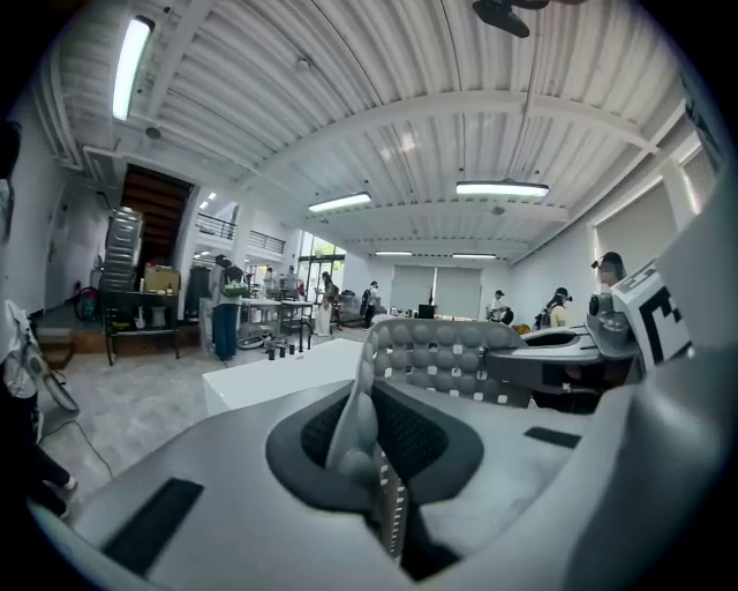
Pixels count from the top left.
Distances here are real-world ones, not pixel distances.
the spot at pixel 490,233–the spot at pixel 276,212 distance: 490 cm
depth at the spot at pixel 344,164: 207 cm
the spot at pixel 490,233 depth estimate: 358 cm
the spot at pixel 291,188 camera depth: 266 cm
the spot at pixel 245,193 camera range: 246 cm
farther item, the spot at pixel 206,289 vs the spot at pixel 276,212: the spot at pixel 276,212
